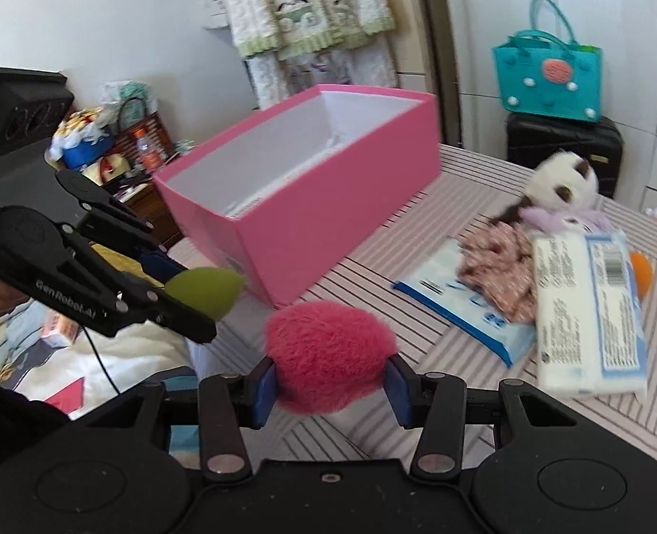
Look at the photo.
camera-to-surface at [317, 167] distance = 28.9 cm
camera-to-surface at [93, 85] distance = 105.5 cm
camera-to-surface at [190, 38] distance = 124.8 cm
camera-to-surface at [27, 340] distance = 75.2 cm
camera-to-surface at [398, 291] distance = 31.5 cm
